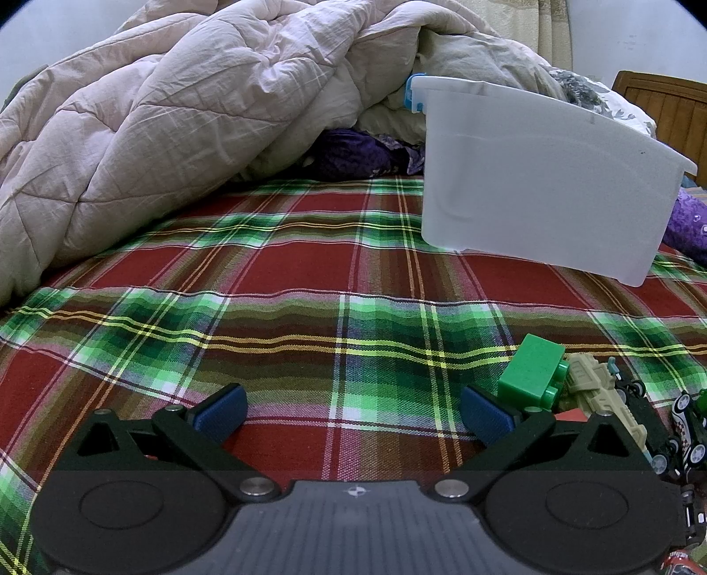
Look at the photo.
Operator: Depth estimate for pixel [114, 308], please. Report lengths in centimetres. Roughly is fine.
Robot: 20 cm
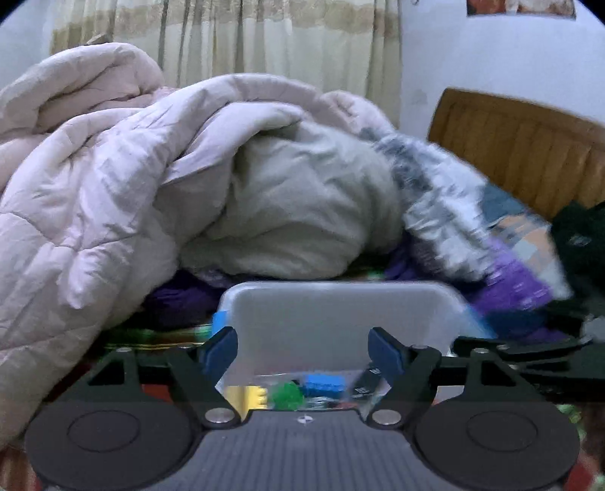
Operator: Depth estimate for pixel [96, 443], please. Report lengths in centimetres. Roughly is fine.
Robot: 4 cm
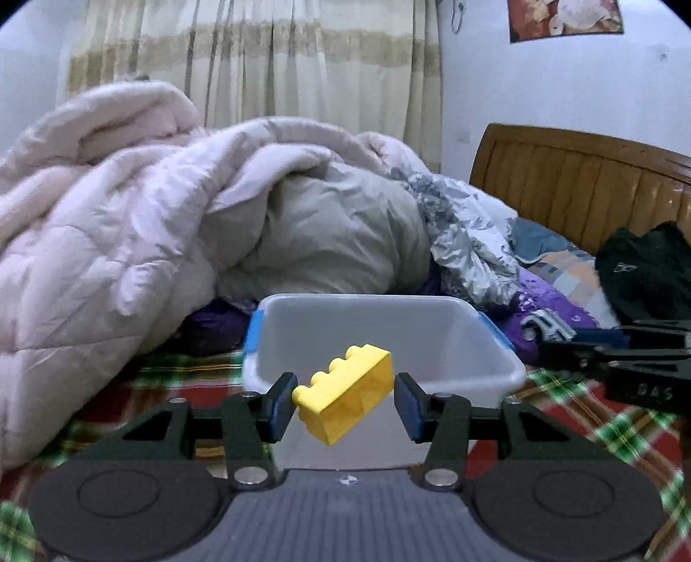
Operator: Depth estimate for pixel [506, 417], please. Report lengths in centimetres. Roughly is fine.
Robot: 8 cm
